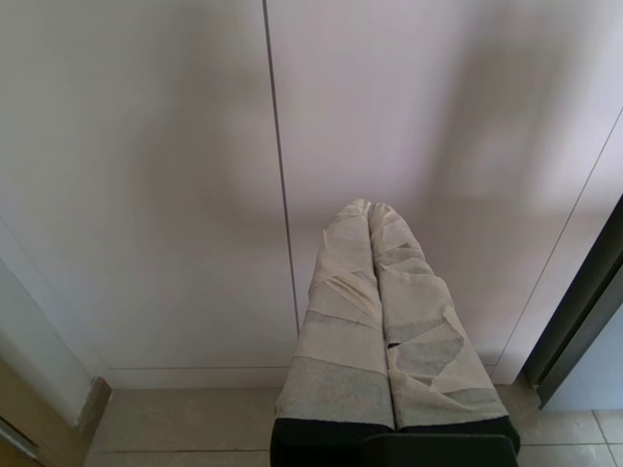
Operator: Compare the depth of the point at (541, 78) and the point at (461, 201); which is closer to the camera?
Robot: point at (541, 78)
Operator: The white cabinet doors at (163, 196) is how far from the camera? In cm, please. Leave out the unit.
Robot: 69.8
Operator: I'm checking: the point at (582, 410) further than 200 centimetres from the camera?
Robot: Nope
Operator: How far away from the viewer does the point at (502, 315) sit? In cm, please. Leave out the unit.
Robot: 91.7
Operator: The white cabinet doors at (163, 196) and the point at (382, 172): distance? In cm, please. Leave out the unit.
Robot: 33.4
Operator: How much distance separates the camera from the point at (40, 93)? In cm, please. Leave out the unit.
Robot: 57.7
